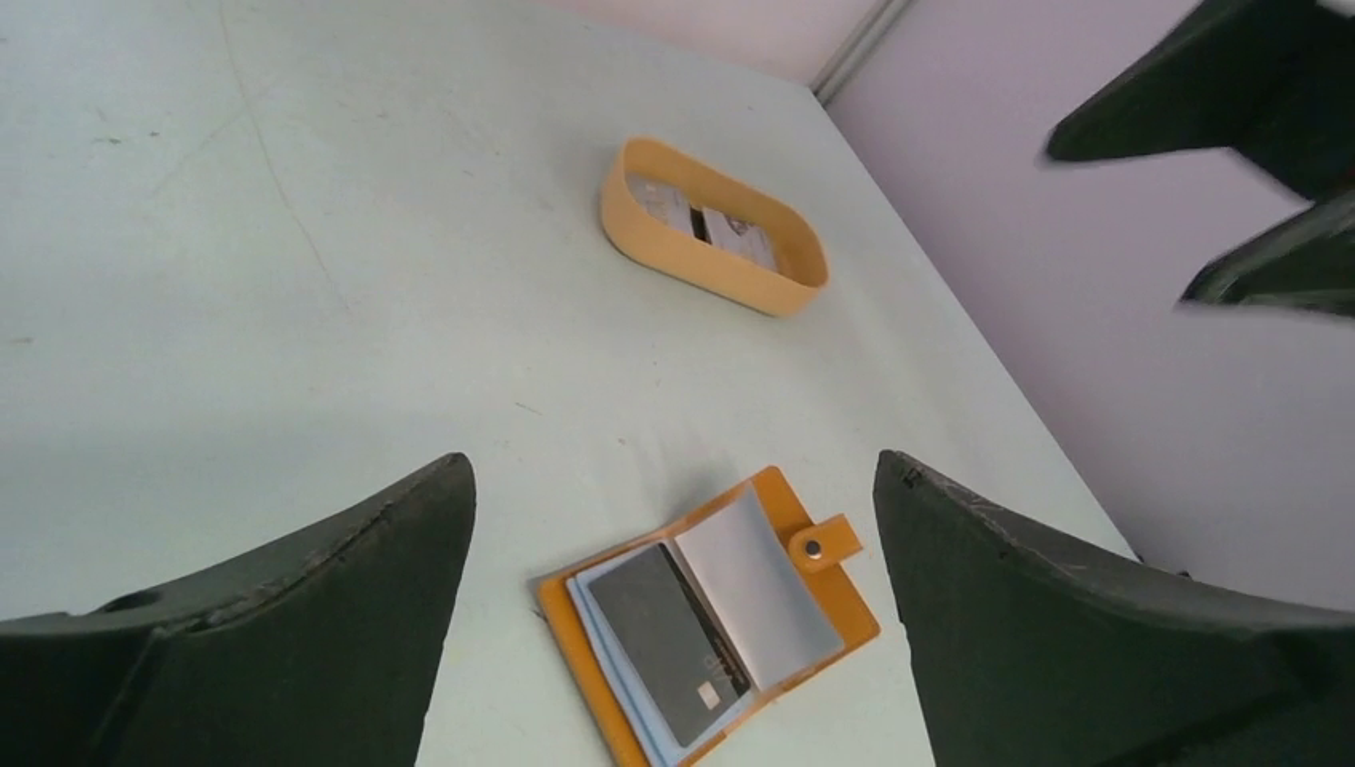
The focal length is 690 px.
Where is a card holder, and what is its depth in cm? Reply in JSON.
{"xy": [745, 552], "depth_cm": 36.3}
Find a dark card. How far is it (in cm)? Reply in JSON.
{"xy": [670, 639], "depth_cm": 33.3}
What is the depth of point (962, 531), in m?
0.102
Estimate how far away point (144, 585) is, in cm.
24.2
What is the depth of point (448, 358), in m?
0.364
